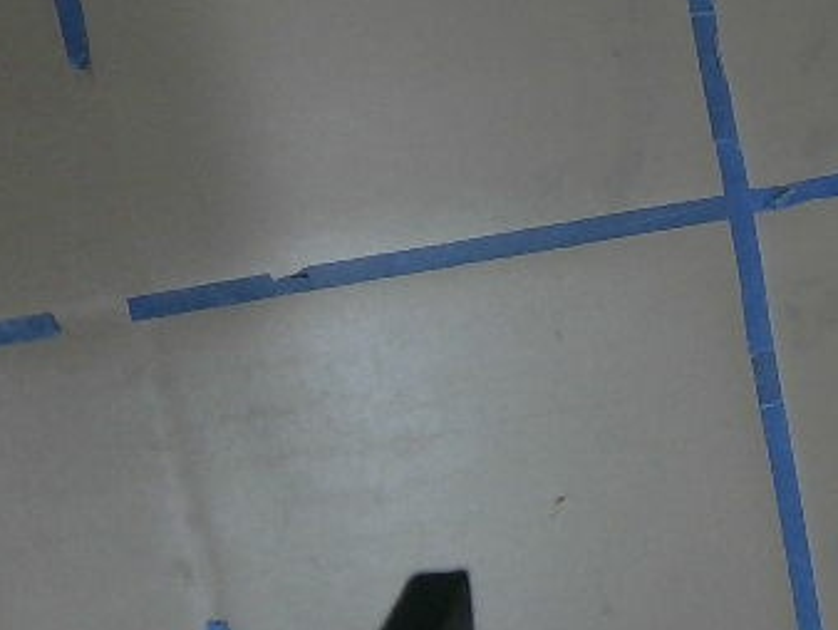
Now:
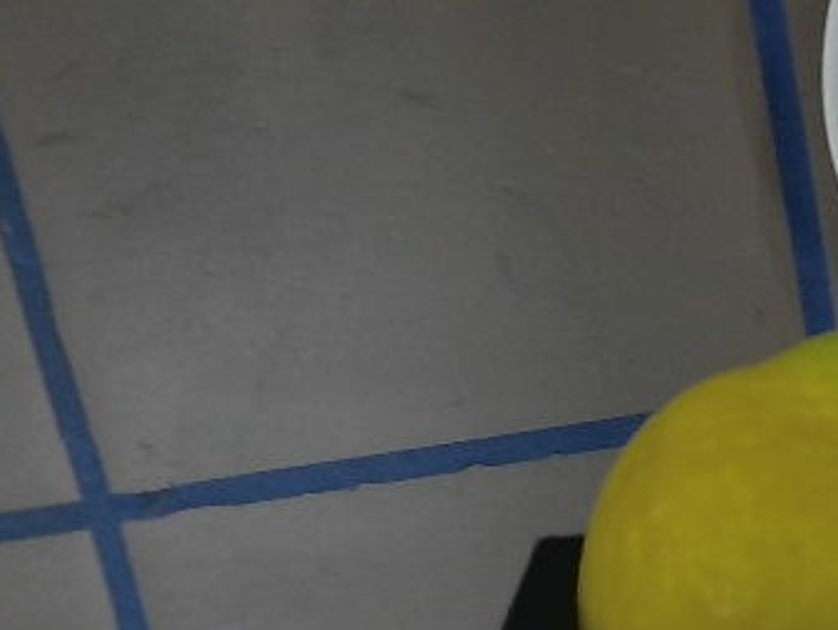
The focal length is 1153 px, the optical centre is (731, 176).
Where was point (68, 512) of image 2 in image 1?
[713, 204]
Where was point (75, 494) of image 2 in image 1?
[720, 190]
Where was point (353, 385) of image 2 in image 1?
out of view
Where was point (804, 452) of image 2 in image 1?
out of view
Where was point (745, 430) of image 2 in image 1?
out of view
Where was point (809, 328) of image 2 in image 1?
out of view
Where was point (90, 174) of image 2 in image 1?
out of view
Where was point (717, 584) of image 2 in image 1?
out of view
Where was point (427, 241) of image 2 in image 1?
out of view
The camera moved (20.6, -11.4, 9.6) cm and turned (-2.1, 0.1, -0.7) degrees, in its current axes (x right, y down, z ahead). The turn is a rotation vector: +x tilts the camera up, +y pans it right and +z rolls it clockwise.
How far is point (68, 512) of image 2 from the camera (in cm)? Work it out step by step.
Match in image 1: (713, 204)
Lens distortion: small
With the camera's turn undone = (713, 204) rotated by (2.1, -0.1, 0.7) degrees = (711, 162)
Disparity in x = 711 − 68 = 643 px
Pixels from centre = 711 − 731 = -20 px
Depth = (focal length × move right − pixels from centre × move ahead) / disparity = (1153 × 20.6 − (-20) × 9.6) / 643 = (23751.8 − (-192)) / 643 = 23943.8 / 643 = 37.2 cm
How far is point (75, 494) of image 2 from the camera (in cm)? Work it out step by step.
Match in image 1: (720, 190)
Lens distortion: small
With the camera's turn undone = (720, 190) rotated by (2.1, -0.1, 0.7) degrees = (718, 148)
Disparity in x = 718 − 75 = 643 px
Pixels from centre = 718 − 731 = -13 px
Depth = (focal length × move right − pixels from centre × move ahead) / disparity = (1153 × 20.6 − (-13) × 9.6) / 643 = (23751.8 − (-124.8)) / 643 = 23876.6 / 643 = 37.1 cm
